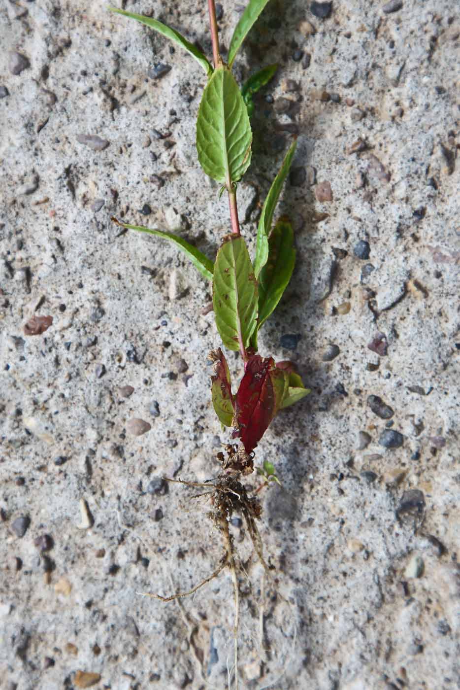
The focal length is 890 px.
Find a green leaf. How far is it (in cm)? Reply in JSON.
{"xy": [269, 212], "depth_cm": 24.7}
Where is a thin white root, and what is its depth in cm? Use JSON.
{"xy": [190, 591], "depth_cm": 25.7}
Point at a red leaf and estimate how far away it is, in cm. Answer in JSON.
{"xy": [258, 399], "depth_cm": 24.3}
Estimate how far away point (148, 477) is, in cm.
26.2
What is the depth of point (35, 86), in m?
0.265
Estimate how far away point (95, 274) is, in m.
0.264
